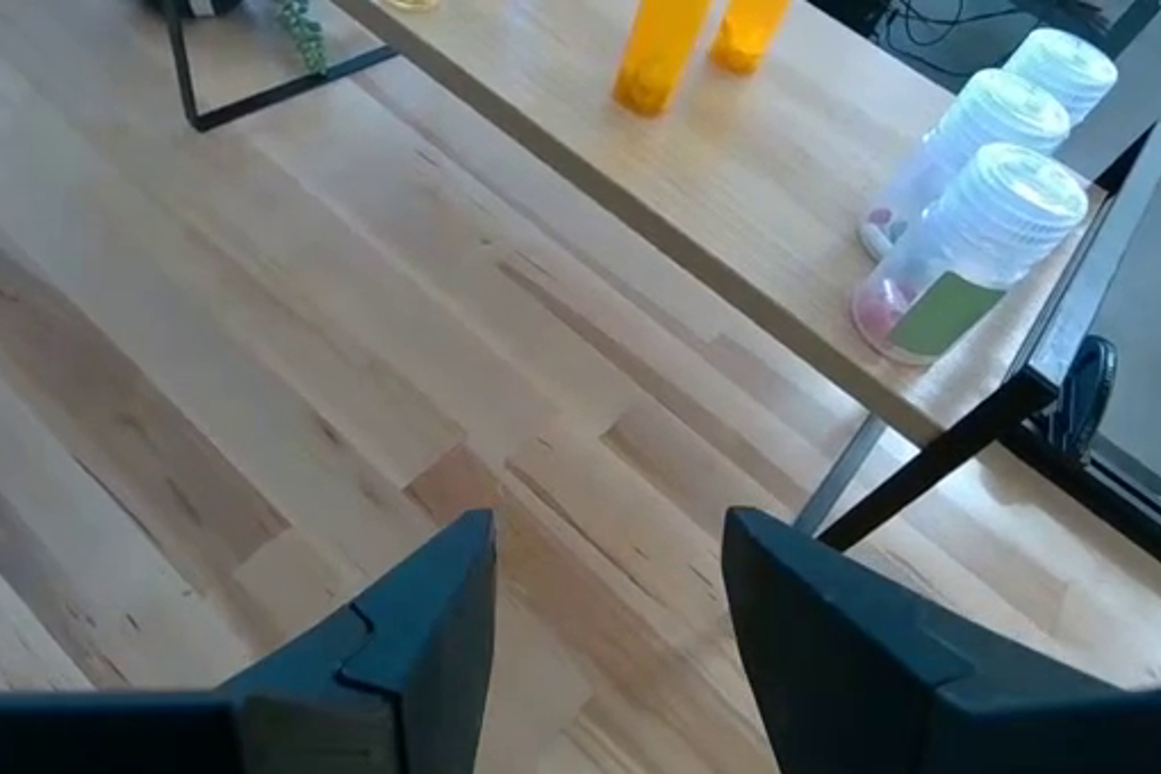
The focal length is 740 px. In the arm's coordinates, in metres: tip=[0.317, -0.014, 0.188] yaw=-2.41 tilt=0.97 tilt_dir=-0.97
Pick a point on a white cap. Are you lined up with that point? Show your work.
White cap: at (1055, 58)
Going straight down, the gripper lands at: (477, 761)
Offset right in the image: about 0.162 m
Offset up in the image: about 0.189 m
Image right, in the arm's axes = (cos(yaw), sin(yaw)) = (cos(-2.41), sin(-2.41)) = (-0.744, -0.668)
Image up, in the arm's axes = (-sin(yaw), cos(yaw)) = (0.668, -0.744)
Move = offset right * image right + offset up * image up = 0.162 * (-0.744, -0.668) + 0.189 * (0.668, -0.744) = (0.006, -0.249) m
New position = tip + move = (0.317, -0.014) + (0.006, -0.249) = (0.323, -0.263) m
Distance to move = sqrt(0.006^2 + (-0.249)^2) = 0.249 m
Lined up (within 0.02 m)? 0.249 >= 0.02, so no
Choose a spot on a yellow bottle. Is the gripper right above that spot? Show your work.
Yellow bottle: at (656, 53)
Going straight down, the gripper lands at: (477, 761)
Offset right in the image: about 0.034 m
Offset up in the image: about 0.204 m
Image right, in the arm's axes = (cos(yaw), sin(yaw)) = (cos(-2.41), sin(-2.41)) = (-0.744, -0.668)
Image up, in the arm's axes = (-sin(yaw), cos(yaw)) = (0.668, -0.744)
Move = offset right * image right + offset up * image up = 0.034 * (-0.744, -0.668) + 0.204 * (0.668, -0.744) = (0.111, -0.174) m
New position = tip + move = (0.317, -0.014) + (0.111, -0.174) = (0.428, -0.188) m
Distance to move = sqrt(0.111^2 + (-0.174)^2) = 0.206 m
Lined up (within 0.02 m)? 0.206 >= 0.02, so no
